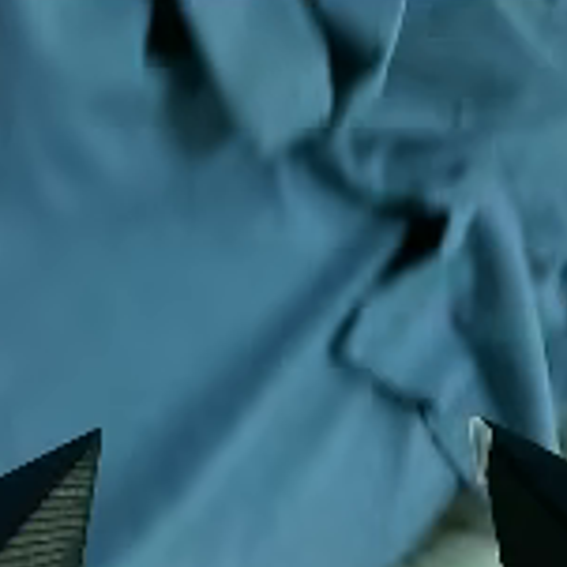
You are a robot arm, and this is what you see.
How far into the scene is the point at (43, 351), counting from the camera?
29.5 centimeters
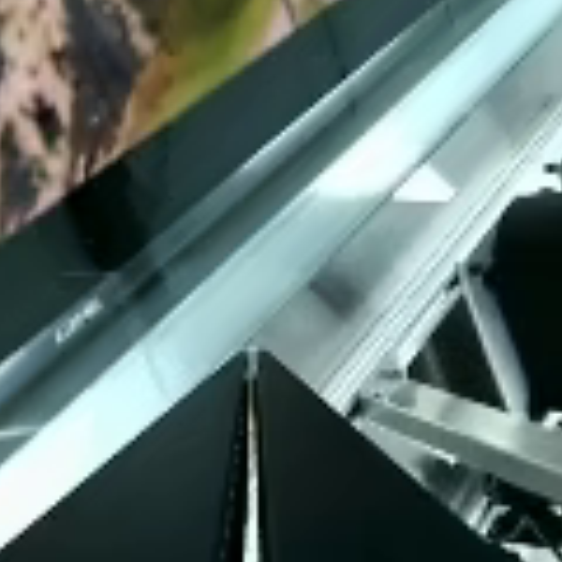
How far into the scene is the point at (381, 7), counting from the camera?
66.3 centimeters
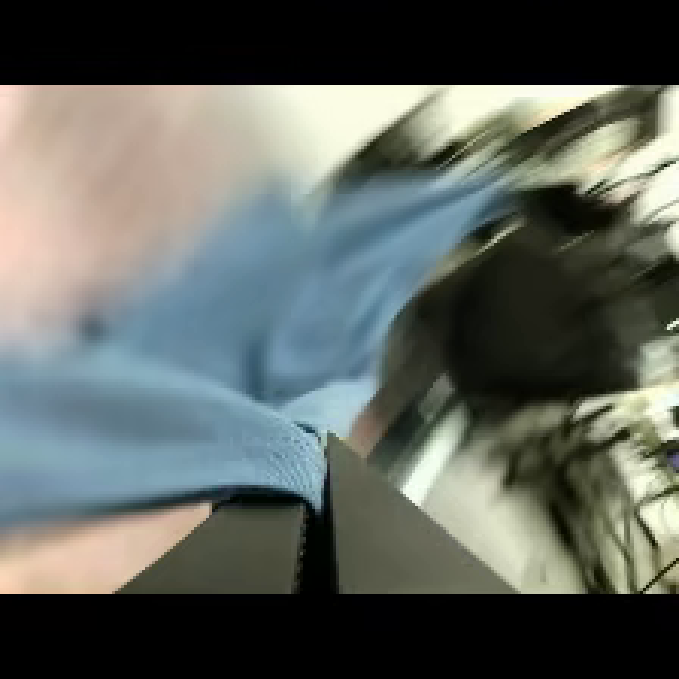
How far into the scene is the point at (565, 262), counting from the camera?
167.9 centimeters
